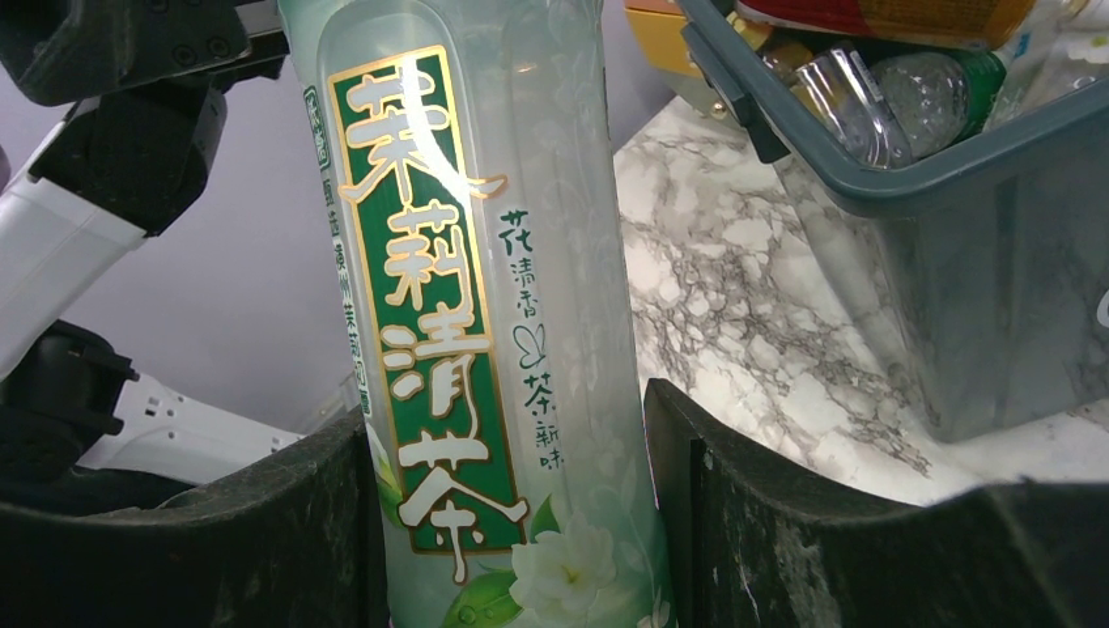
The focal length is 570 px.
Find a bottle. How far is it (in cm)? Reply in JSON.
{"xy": [455, 85], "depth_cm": 8.7}
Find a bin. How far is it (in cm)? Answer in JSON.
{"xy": [972, 228], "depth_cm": 19.3}
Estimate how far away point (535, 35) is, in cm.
8.9
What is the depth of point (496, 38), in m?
0.087
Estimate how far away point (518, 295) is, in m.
0.091
